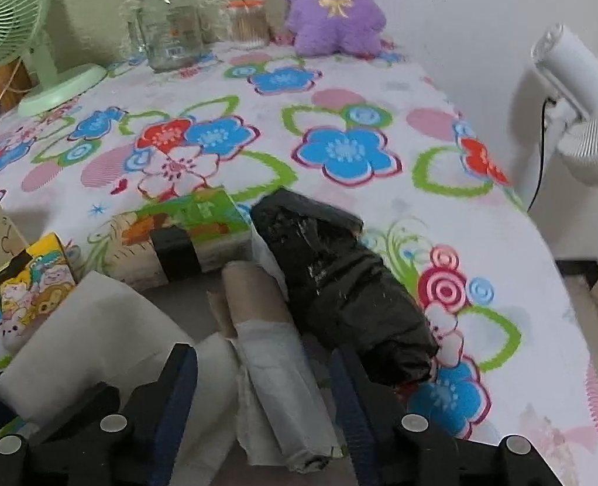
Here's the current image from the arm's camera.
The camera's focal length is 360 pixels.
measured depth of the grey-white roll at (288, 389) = 4.8 inches.
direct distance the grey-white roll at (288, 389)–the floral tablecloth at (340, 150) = 7.7 inches.
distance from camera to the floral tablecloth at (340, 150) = 10.6 inches.
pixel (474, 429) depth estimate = 4.9 inches.
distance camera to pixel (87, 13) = 18.9 inches.
